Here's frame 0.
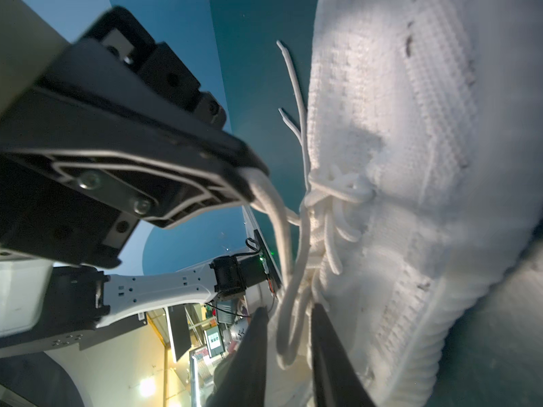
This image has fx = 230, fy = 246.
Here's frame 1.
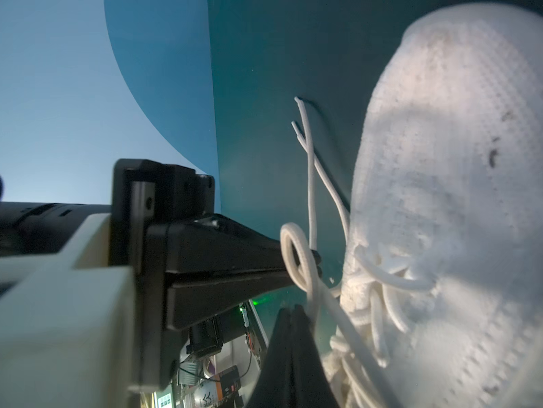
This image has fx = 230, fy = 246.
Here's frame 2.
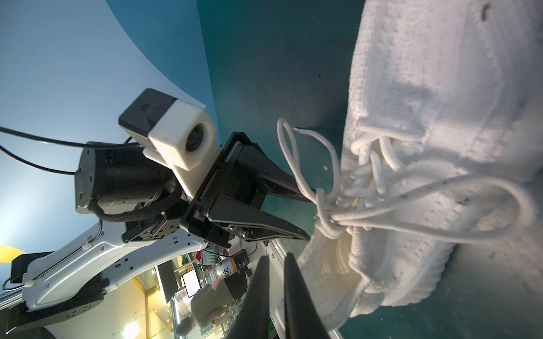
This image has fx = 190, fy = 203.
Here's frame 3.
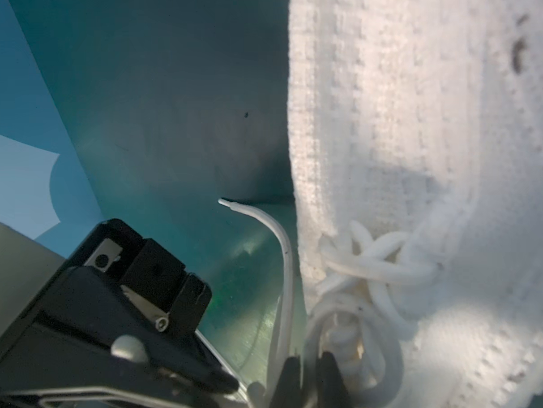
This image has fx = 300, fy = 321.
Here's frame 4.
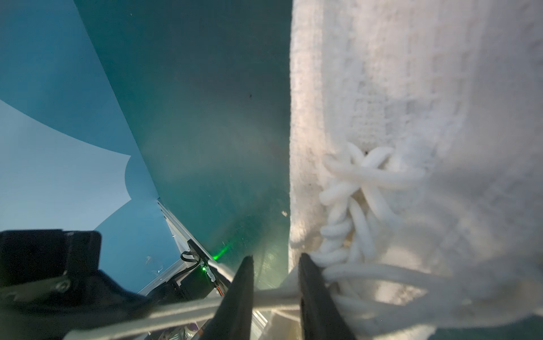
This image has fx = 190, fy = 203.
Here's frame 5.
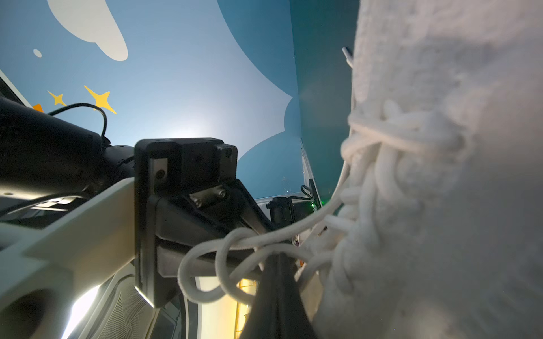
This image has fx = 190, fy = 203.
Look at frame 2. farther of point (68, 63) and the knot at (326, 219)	point (68, 63)
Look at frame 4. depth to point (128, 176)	539 mm
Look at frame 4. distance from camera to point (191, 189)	330 mm
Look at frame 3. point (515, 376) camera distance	74 mm
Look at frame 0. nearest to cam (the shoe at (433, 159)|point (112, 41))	the shoe at (433, 159)
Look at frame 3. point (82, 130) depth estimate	450 mm
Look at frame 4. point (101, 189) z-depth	502 mm
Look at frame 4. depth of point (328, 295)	63 mm
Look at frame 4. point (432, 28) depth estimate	47 mm
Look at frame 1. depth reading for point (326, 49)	164 mm
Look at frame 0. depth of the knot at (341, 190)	94 mm
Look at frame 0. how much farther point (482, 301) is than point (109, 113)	22 mm
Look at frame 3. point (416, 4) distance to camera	57 mm
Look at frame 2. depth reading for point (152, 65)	530 mm
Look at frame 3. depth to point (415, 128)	69 mm
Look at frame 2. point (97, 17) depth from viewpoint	440 mm
